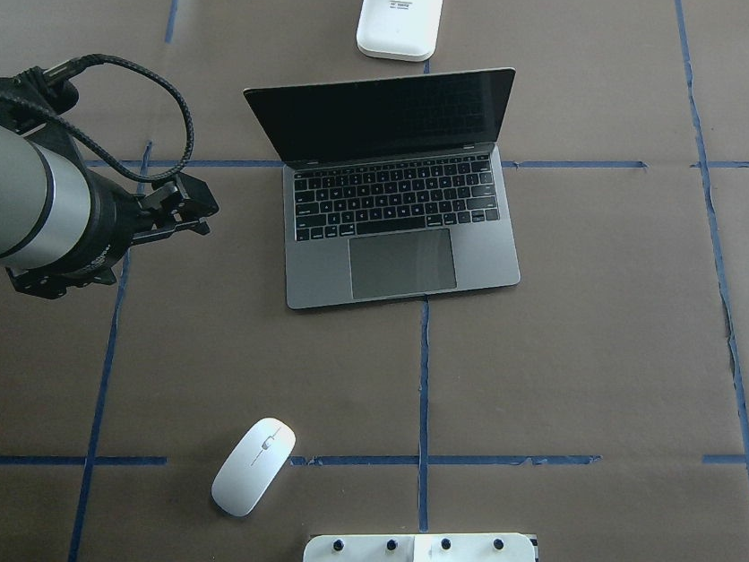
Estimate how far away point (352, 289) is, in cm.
82.2
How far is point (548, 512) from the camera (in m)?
0.737
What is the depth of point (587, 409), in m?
0.784
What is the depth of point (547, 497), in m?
0.741
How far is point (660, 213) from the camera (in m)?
0.875
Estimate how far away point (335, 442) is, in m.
0.762
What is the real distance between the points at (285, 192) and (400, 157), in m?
0.167
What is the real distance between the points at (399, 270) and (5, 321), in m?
0.514
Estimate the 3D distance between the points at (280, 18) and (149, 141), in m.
0.279
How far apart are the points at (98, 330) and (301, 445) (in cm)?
30.8
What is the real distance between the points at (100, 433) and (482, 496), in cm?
46.9
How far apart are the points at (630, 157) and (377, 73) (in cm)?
39.1
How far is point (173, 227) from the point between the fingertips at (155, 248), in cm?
7.7
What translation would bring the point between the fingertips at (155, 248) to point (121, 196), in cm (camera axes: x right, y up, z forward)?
3.5, 3.8, -12.9
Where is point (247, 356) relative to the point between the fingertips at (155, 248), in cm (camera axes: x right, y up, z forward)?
1.0, -14.1, 23.5
